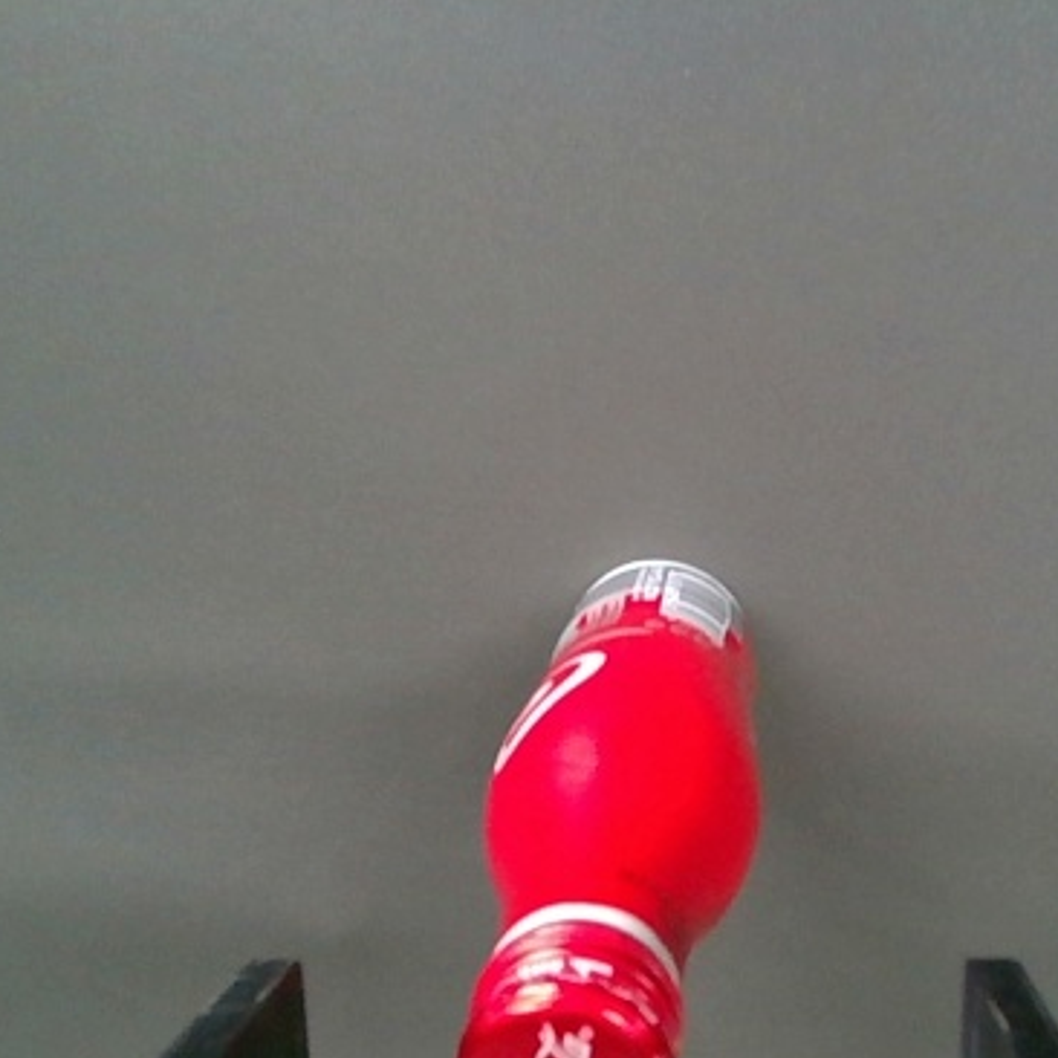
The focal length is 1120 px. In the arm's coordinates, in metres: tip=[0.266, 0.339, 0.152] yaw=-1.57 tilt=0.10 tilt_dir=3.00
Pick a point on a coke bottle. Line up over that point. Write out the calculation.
Coke bottle: at (625, 770)
Where the gripper would land: (622, 979)
Gap right in the picture ≈ -0.002 m
Gap up in the picture ≈ 0.012 m
Picture right, in the arm's axes = (cos(yaw), sin(yaw)) = (cos(-1.57), sin(-1.57)) = (0.001, -1.000)
Picture up, in the arm's axes = (-sin(yaw), cos(yaw)) = (1.000, 0.001)
Move = gap right × picture right + gap up × picture up = -0.002 × (0.001, -1.000) + 0.012 × (1.000, 0.001) = (0.012, 0.002) m
Target = tip + move = (0.266, 0.339) + (0.012, 0.002) = (0.278, 0.341) m
Length of the move = √(0.012² + 0.002²) = 0.012 m
Lined up before moving (within 0.02 m)? 0.012 < 0.02, so yes
